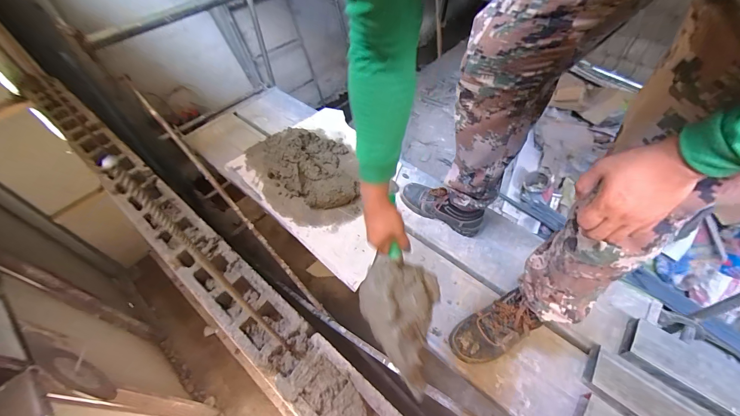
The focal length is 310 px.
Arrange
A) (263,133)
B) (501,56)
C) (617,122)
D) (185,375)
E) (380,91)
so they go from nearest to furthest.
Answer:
(380,91) < (501,56) < (263,133) < (185,375) < (617,122)

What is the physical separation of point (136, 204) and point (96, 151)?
0.33m

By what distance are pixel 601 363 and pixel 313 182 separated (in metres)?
0.89

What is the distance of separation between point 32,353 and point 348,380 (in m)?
1.06

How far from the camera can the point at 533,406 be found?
69.5cm

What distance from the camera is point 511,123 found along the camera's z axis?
634 mm

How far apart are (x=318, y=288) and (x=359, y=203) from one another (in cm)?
118.9

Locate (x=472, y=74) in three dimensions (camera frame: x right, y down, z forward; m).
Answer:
(0.196, -0.255, 0.593)

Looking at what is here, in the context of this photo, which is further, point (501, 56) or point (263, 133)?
point (263, 133)

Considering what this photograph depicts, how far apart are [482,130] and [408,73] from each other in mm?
290

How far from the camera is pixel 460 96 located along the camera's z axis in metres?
0.65

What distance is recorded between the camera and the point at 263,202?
3.380 ft

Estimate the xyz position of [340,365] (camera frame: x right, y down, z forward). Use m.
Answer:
(-0.066, 0.353, 0.698)

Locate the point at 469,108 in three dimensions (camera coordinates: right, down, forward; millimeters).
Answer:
(210, -208, 652)

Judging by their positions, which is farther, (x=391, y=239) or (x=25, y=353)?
(x=25, y=353)

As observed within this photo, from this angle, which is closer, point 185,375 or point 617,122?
point 185,375

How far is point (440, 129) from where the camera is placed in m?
2.25

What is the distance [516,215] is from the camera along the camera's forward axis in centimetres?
217.3

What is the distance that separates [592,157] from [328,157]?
1.87 meters

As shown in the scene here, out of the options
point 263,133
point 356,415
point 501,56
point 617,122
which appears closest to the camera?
point 501,56

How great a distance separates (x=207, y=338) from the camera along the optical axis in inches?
72.27

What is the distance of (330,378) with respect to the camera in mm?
682

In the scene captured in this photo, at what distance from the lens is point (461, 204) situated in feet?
2.81
